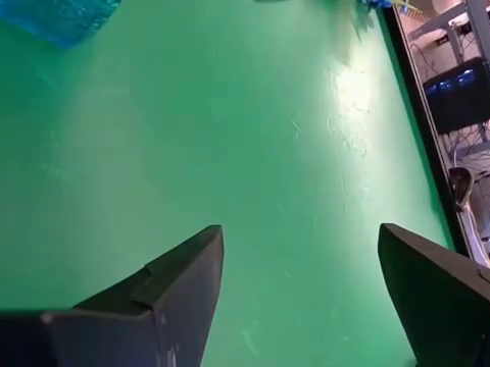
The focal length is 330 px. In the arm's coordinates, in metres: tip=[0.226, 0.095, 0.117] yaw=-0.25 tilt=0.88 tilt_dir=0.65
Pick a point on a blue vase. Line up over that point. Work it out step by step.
Blue vase: at (64, 20)
Where the gripper would land: (166, 259)
Gap right in the picture ~ -0.080 m
Gap up in the picture ~ 0.123 m
Picture right, in the arm's axes = (cos(yaw), sin(yaw)) = (cos(-0.25), sin(-0.25)) = (0.969, -0.247)
Picture up, in the arm's axes = (-sin(yaw), cos(yaw)) = (0.247, 0.969)
Move = gap right * picture right + gap up * picture up = -0.080 * (0.969, -0.247) + 0.123 * (0.247, 0.969) = (-0.047, 0.139) m
Target = tip + move = (0.226, 0.095) + (-0.047, 0.139) = (0.179, 0.234) m
Length of the move = sqrt((-0.047)**2 + 0.139**2) = 0.147 m
Lined up before moving (within 0.02 m)? 0.147 >= 0.02, so no
